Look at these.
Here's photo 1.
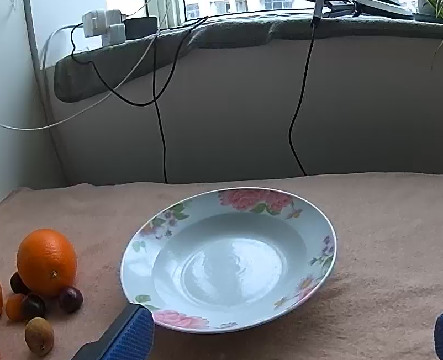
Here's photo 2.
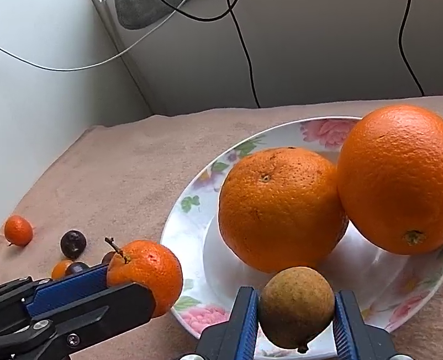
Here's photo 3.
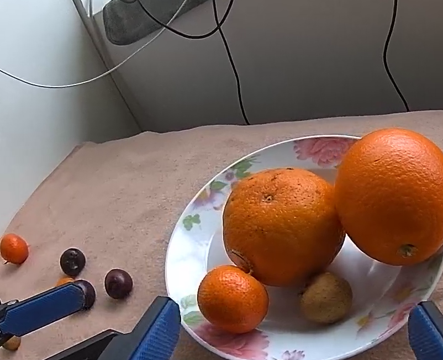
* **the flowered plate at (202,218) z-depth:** 24.9 cm.
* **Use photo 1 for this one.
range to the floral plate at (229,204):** 34.1 cm.
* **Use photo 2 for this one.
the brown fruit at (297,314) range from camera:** 10.0 cm.
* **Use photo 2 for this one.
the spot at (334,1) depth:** 36.2 cm.
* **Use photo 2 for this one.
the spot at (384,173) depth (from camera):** 12.1 cm.
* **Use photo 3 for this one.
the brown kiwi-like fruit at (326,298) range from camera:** 15.5 cm.
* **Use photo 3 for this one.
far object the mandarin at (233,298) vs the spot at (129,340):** The mandarin at (233,298).
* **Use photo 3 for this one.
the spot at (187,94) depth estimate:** 56.6 cm.
